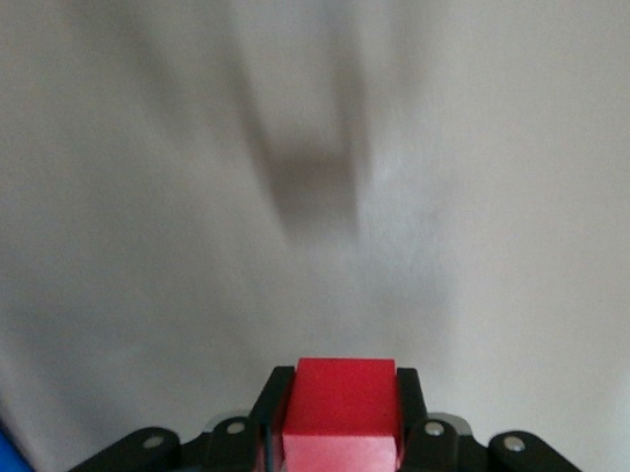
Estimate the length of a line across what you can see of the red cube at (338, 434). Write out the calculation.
Real size ≈ 3.2 cm
Opposite edges: (283, 434), (399, 434)
Apparent size = 399 - 283 = 116 px
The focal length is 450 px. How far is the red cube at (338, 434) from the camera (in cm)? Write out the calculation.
Depth = focal length * real size / apparent size = 450 * 3.2 / 116 = 12.4 cm
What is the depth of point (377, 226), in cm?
21.5
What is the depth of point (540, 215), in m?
0.215
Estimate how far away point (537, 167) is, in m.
0.201
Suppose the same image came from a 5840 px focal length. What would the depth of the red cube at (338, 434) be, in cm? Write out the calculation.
Depth = focal length * real size / apparent size = 5840 * 3.2 / 116 = 161.1 cm
